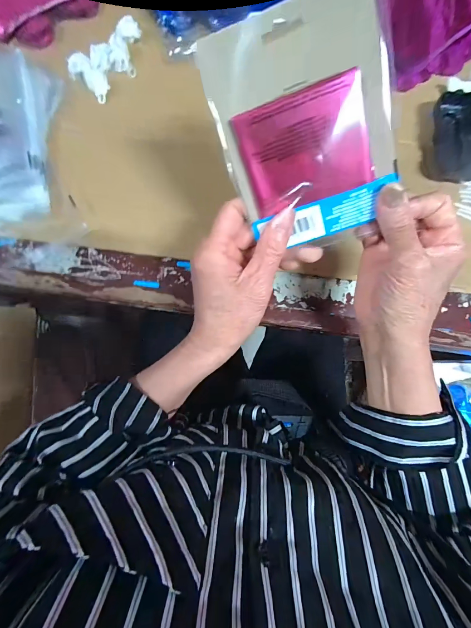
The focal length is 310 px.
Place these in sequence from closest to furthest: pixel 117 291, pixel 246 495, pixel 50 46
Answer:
pixel 246 495, pixel 117 291, pixel 50 46

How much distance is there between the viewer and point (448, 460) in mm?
263

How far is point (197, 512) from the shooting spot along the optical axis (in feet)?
0.659

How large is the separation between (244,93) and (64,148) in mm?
253

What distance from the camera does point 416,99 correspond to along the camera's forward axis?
0.410 metres

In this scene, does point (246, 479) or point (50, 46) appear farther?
point (50, 46)

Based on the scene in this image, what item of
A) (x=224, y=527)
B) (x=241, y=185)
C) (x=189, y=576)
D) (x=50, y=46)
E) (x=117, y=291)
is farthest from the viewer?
(x=50, y=46)

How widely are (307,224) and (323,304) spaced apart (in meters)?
0.135

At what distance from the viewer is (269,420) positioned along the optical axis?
0.341m

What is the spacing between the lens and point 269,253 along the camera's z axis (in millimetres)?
246

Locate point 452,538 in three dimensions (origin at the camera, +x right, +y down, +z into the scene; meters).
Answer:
(0.183, 0.190, 0.263)

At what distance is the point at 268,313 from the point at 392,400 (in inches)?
5.74

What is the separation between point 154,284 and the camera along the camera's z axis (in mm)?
355

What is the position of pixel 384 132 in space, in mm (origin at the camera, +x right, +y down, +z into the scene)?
(105, -128, 220)

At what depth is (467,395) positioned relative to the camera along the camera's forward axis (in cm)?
82.0

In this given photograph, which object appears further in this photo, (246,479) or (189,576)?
(246,479)

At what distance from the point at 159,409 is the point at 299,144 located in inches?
9.39

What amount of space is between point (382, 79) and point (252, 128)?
8.8cm

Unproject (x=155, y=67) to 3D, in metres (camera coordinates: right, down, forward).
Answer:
(-0.099, -0.306, 0.387)

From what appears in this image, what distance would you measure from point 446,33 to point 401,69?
7.5cm

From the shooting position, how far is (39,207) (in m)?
0.351

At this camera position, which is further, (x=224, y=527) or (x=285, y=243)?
(x=285, y=243)

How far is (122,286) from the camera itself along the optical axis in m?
0.344
